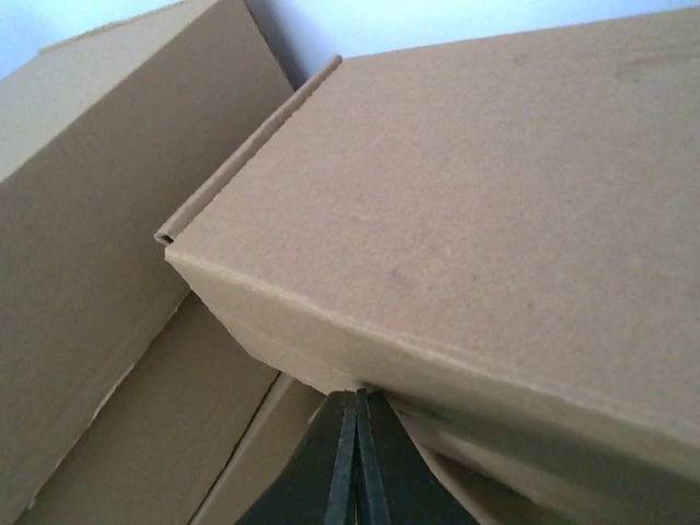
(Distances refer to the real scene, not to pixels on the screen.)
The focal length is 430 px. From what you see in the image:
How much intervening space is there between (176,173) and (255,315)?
0.06m

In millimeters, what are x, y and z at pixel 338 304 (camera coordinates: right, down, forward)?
(-2, 7, 75)

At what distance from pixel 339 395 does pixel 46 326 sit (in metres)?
0.08

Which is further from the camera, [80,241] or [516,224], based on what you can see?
[80,241]

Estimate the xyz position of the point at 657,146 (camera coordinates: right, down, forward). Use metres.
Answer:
(0.053, -0.020, 0.072)

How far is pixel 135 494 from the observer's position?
0.14 metres

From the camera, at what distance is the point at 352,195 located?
93mm

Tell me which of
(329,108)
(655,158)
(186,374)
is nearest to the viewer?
(655,158)

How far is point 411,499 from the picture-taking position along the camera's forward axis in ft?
0.17

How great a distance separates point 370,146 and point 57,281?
0.09m

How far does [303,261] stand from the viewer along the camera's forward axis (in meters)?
0.09

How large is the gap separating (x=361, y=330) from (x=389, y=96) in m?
0.07

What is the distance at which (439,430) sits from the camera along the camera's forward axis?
88 mm

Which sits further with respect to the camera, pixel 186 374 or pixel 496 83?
pixel 186 374

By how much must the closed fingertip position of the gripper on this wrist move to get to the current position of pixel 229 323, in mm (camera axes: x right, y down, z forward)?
(-34, -18, 21)

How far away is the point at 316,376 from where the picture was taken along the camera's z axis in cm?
11.0

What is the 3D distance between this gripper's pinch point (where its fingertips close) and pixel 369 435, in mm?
23

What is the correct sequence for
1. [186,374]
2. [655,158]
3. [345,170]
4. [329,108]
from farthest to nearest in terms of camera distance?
[186,374] > [329,108] > [345,170] > [655,158]

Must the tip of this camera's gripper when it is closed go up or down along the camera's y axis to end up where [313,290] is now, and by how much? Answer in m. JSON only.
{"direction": "up", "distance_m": 0.029}

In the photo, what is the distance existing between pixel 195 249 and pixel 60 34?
26.2 centimetres

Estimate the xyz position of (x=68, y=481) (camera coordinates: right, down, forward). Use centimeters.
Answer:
(-8.2, 6.4, 12.4)

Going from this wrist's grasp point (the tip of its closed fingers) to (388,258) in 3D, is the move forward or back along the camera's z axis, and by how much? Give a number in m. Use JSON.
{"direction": "back", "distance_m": 0.017}

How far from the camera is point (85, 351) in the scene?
12.1cm

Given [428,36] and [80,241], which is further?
[428,36]

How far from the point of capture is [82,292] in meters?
0.12

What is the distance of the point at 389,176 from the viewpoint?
0.09 meters

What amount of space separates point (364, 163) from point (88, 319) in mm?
89
